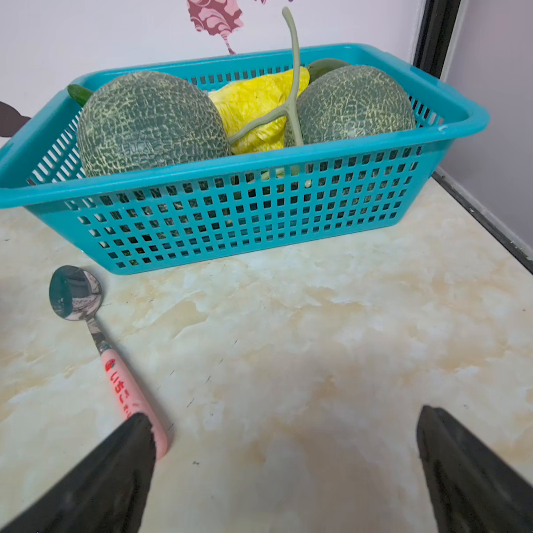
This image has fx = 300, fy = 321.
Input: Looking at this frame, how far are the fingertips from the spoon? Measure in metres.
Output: 0.228m
